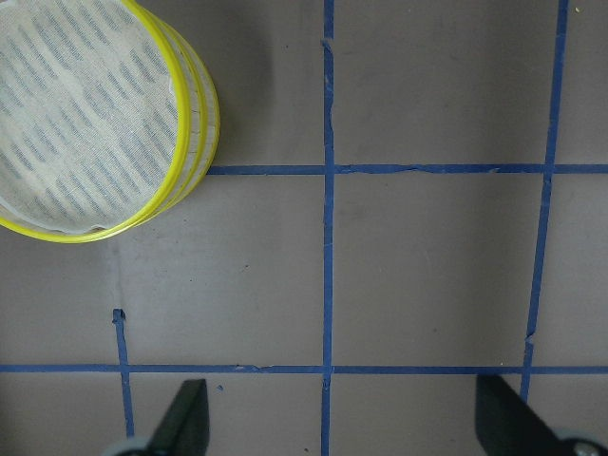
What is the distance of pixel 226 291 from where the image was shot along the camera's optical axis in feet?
1.67

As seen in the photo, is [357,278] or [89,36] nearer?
[89,36]

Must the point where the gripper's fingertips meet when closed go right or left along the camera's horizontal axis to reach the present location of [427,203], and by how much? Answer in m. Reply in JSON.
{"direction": "right", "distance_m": 0.122}

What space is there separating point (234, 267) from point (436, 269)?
9.02 inches

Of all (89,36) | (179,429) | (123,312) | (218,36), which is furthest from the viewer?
(123,312)

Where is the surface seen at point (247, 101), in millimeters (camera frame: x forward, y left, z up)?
(467, 62, 134)

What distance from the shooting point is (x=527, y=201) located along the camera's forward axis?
481 millimetres

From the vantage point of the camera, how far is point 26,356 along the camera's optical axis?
1.753 feet

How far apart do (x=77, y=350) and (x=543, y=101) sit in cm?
59.7

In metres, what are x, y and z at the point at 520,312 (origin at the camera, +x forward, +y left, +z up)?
(0.506, -0.245, -0.096)

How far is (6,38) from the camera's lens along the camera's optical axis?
0.37 metres

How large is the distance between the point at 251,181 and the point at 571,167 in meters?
0.34

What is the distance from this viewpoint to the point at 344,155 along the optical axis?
476mm

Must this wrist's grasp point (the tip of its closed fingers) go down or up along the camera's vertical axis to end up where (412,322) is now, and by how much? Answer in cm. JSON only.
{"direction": "down", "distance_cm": 5.2}

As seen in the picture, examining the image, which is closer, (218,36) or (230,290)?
(218,36)

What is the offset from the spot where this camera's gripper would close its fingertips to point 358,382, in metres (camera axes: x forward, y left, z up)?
(0.368, -0.051, -0.127)

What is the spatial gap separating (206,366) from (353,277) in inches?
8.14

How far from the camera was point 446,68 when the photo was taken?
45.5 cm

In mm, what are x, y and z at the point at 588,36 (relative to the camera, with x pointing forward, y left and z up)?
(445, -287, 195)

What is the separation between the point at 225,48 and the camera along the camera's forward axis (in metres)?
0.46

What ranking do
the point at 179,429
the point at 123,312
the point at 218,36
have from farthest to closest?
the point at 123,312, the point at 218,36, the point at 179,429

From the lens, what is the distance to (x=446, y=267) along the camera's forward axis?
0.50 m

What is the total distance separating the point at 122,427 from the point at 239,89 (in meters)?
0.43

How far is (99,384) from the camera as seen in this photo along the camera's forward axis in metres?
0.54

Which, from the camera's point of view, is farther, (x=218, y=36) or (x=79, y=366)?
(x=79, y=366)

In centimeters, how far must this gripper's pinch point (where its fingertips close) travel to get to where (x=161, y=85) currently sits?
31.5

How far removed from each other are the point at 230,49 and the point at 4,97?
8.33 inches
